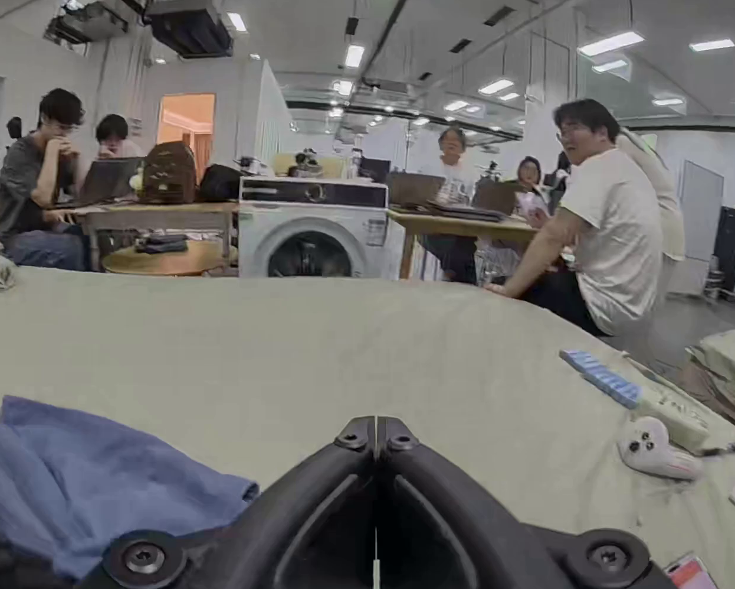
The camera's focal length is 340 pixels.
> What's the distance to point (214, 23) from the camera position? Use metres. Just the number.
3.662
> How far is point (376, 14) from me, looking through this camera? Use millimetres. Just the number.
5278
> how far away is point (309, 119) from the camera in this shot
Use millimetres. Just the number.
6983
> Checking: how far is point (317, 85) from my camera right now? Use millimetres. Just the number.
6760
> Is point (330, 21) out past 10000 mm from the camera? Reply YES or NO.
NO
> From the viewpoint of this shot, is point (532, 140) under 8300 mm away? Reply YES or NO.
YES
